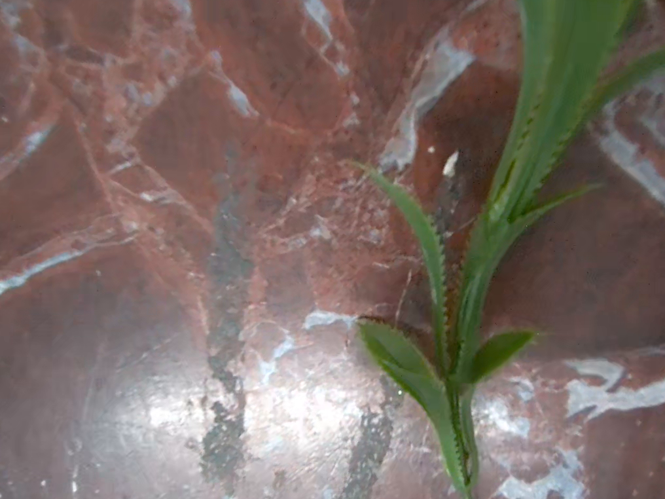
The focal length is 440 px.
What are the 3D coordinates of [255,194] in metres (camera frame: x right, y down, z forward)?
(-0.018, -0.012, 0.115)

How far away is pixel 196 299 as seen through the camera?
0.414ft

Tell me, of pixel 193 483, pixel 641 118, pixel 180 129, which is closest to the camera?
pixel 641 118

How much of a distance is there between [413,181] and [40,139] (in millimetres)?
91

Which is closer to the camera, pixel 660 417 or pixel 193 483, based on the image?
pixel 660 417

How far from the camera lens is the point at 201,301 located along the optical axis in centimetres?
12.6

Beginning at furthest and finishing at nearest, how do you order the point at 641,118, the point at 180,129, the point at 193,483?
the point at 193,483 > the point at 180,129 > the point at 641,118

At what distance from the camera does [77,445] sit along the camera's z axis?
14.8 centimetres

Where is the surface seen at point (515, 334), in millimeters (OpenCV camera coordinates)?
(48, 21, 108)

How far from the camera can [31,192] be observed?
12.8 cm

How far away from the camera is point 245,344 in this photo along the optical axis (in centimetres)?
12.6

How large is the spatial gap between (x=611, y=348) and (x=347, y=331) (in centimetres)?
7.0

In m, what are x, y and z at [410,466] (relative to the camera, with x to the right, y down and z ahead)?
(0.023, 0.060, 0.125)

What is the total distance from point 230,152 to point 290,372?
0.185 feet

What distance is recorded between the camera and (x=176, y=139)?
116mm

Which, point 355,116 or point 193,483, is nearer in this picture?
point 355,116

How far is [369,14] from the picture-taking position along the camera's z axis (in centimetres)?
9.8

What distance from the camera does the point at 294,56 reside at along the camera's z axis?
104mm

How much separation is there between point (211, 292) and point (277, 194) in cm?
3.2

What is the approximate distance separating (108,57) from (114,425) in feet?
0.314

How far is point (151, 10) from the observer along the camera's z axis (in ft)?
0.359

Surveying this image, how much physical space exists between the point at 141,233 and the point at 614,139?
0.387ft
